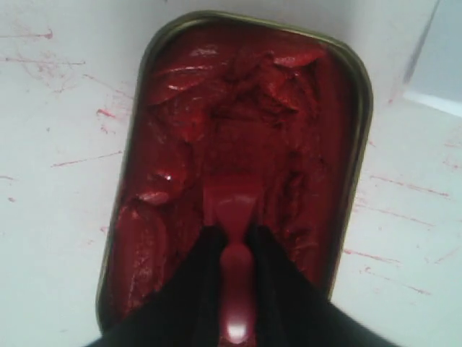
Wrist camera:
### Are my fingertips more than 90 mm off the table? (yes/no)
No.

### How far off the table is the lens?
153 mm.

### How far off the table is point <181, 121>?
36 mm.

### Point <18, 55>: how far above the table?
0 mm.

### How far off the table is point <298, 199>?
37 mm.

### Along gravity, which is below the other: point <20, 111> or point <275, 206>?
Point <20, 111>.

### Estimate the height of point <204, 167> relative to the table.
39 mm.

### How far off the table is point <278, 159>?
35 mm.

